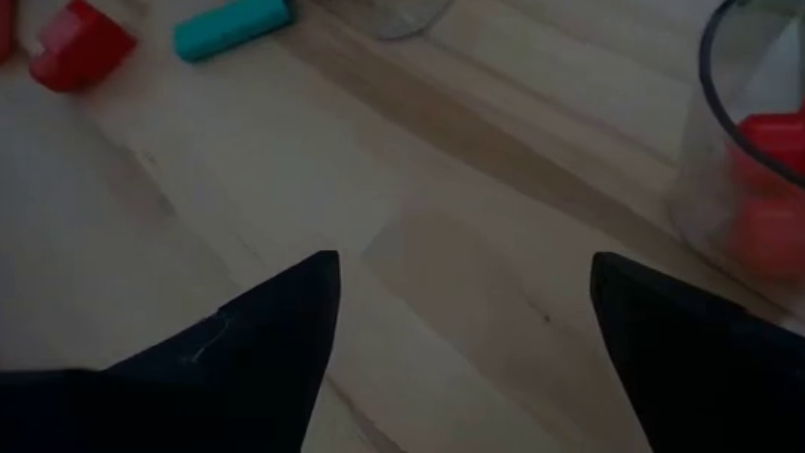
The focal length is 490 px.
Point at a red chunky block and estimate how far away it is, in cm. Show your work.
Location: (87, 43)
Edge pixels: (46, 86), (107, 17)
Span in pixels = √((107 − 46)² + (86 − 17)²) = 92 px
True span ≈ 5.9 cm
Depth = focal length × true span / span in pixels = 490 × 5.9 / 92 = 31.4 cm
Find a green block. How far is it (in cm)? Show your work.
Location: (216, 30)
Edge pixels: (174, 48), (289, 0)
Span in pixels = √((289 − 174)² + (48 − 0)²) = 125 px
True span ≈ 7.8 cm
Depth = focal length × true span / span in pixels = 490 × 7.8 / 125 = 30.6 cm
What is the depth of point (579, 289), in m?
0.200
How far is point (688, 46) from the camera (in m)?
0.223
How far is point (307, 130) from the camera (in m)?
0.264
